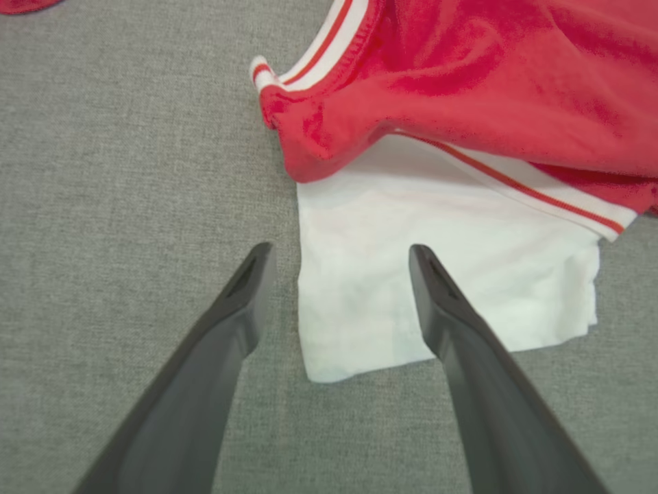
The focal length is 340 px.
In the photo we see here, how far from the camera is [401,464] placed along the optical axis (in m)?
0.132

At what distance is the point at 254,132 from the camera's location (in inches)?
5.87

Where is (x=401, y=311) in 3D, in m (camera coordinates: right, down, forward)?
(0.030, 0.026, 0.137)

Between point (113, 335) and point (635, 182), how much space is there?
23.2 cm

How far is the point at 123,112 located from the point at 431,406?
183 mm

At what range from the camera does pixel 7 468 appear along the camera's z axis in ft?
0.387

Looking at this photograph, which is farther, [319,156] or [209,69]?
[209,69]

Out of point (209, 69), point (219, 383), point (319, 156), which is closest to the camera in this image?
point (219, 383)

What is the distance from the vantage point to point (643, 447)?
142 mm

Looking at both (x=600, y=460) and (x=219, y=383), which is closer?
(x=219, y=383)

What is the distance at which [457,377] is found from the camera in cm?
7.2

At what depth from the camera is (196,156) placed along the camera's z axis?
5.67 inches

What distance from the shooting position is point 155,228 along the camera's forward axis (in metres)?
0.136

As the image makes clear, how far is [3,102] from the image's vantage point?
0.466ft

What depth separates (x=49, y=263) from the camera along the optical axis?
5.13 inches

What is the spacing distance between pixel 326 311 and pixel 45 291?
4.33 inches

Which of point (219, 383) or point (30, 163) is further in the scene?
point (30, 163)

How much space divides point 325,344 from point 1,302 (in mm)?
127

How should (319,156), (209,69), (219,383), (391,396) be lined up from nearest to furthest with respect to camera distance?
(219,383) < (319,156) < (391,396) < (209,69)

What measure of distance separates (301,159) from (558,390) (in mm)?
144

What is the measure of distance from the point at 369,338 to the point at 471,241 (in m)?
0.060

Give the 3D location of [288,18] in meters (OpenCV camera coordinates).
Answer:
(-0.021, -0.119, 0.168)

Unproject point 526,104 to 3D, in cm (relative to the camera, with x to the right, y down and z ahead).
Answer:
(8.7, -6.2, 14.2)
